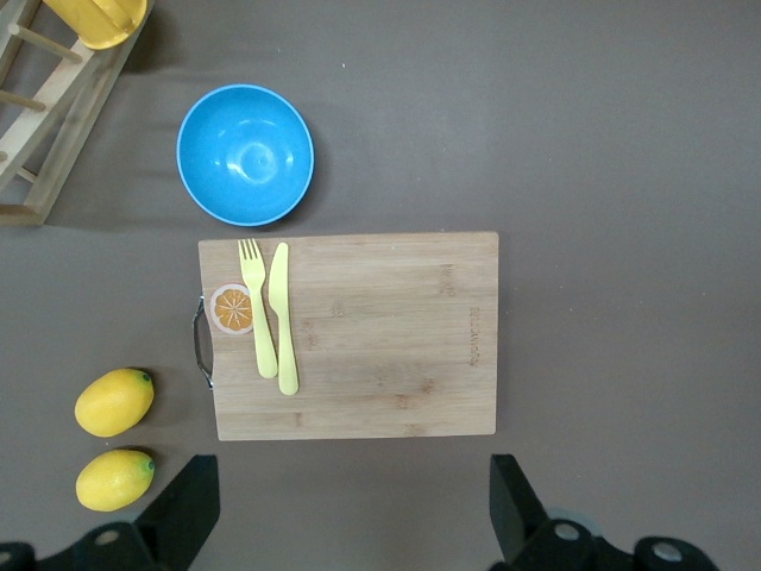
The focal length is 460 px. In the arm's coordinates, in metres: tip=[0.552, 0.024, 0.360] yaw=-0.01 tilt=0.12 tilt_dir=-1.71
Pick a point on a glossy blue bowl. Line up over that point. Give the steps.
Glossy blue bowl: pixel (244, 142)
Going straight down, the gripper lands at: (379, 281)
Gap right in the image ≈ -0.139 m
Gap up in the image ≈ 0.152 m
Image right, in the arm's axes = (cos(yaw), sin(yaw)) = (cos(-0.01), sin(-0.01)) = (1.000, -0.010)
Image up, in the arm's axes = (-sin(yaw), cos(yaw)) = (0.010, 1.000)
Move = gap right × image right + gap up × image up = -0.139 × (1.000, -0.010) + 0.152 × (0.010, 1.000) = (-0.137, 0.153) m
Goal = tip + move = (0.552, 0.024) + (-0.137, 0.153) = (0.415, 0.177) m
Length of the move = √((-0.137)² + 0.153²) = 0.205 m
Already lined up (within 0.02 m)? 0.205 ≥ 0.02, so no
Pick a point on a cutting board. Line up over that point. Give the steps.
Cutting board: pixel (395, 309)
Going straight down, the gripper lands at: (379, 281)
Gap right in the image ≈ 0.016 m
Gap up in the image ≈ -0.033 m
Image right, in the arm's axes = (cos(yaw), sin(yaw)) = (cos(-0.01), sin(-0.01)) = (1.000, -0.010)
Image up, in the arm's axes = (-sin(yaw), cos(yaw)) = (0.010, 1.000)
Move = gap right × image right + gap up × image up = 0.016 × (1.000, -0.010) + (-0.033) × (0.010, 1.000) = (0.016, -0.033) m
Goal = tip + move = (0.552, 0.024) + (0.016, -0.033) = (0.568, -0.009) m
Length of the move = √(0.016² + (-0.033)²) = 0.037 m
Already lined up (within 0.02 m)? 0.037 ≥ 0.02, so no
